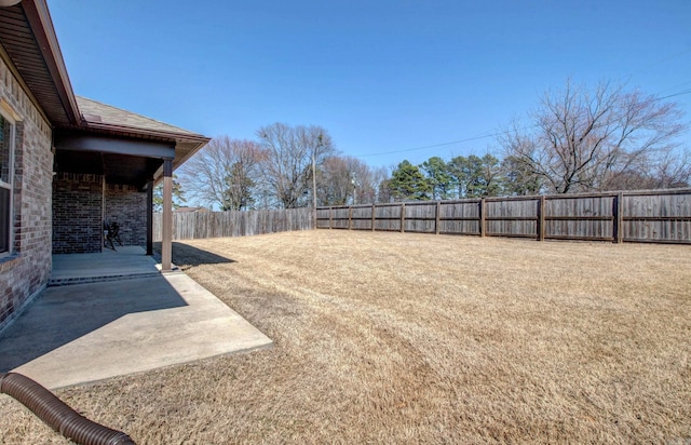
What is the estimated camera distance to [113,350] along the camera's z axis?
2.71m

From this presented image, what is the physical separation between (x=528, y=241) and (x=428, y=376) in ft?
31.3

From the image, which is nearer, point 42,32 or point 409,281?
point 42,32

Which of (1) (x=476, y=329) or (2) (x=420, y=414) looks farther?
(1) (x=476, y=329)

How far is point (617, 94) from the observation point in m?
14.6

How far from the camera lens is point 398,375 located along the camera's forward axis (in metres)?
2.45

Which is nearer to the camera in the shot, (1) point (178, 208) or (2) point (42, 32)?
(2) point (42, 32)

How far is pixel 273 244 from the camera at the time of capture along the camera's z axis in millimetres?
12633

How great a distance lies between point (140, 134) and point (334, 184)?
26923mm

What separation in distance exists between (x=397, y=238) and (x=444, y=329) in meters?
9.26

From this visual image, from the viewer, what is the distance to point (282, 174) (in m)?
30.9

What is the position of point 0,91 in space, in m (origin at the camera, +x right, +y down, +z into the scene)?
(-3.03, -1.15, 2.88)

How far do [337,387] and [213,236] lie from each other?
58.4ft

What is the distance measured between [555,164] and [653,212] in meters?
8.55

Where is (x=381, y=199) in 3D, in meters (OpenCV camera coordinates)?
(3.80, -2.44, 34.50)

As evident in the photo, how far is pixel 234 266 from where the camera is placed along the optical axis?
768 centimetres

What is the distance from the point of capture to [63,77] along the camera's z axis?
351cm

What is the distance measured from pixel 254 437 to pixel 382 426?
707mm

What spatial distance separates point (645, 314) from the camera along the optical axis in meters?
3.66

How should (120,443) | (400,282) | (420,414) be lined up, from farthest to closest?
(400,282)
(420,414)
(120,443)

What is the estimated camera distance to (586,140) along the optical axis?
15641 mm

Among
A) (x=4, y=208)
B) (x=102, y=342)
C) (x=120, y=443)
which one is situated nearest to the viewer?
(x=120, y=443)

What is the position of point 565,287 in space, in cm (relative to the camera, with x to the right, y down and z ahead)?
(327, 97, 489)
